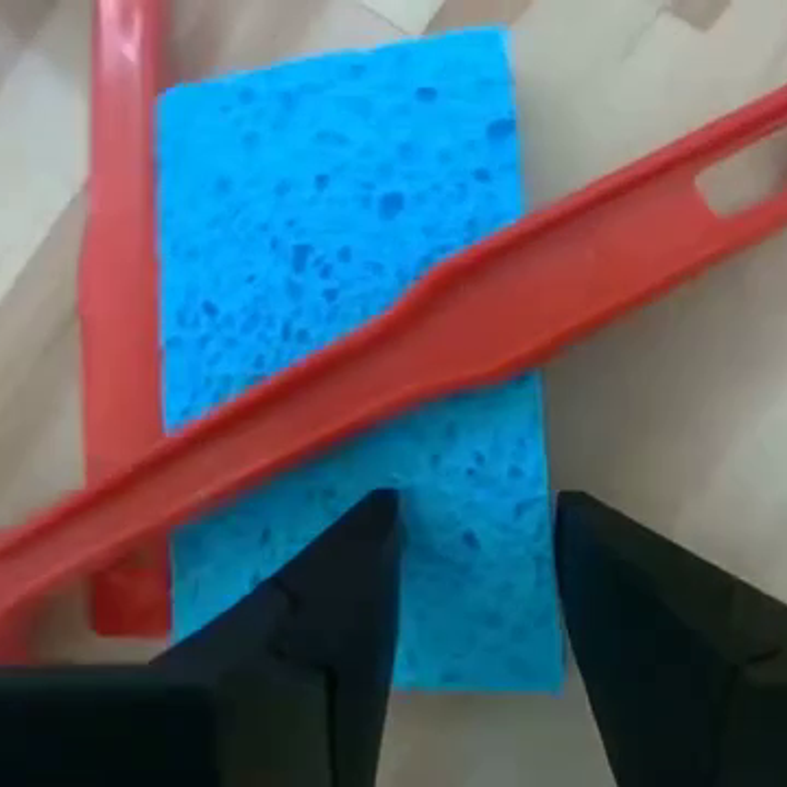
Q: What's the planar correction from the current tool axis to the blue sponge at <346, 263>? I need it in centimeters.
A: 2 centimeters to the left, 4 centimeters up.
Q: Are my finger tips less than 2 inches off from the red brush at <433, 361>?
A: Yes.
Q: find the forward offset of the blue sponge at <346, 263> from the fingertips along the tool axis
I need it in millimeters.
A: 17 millimeters.
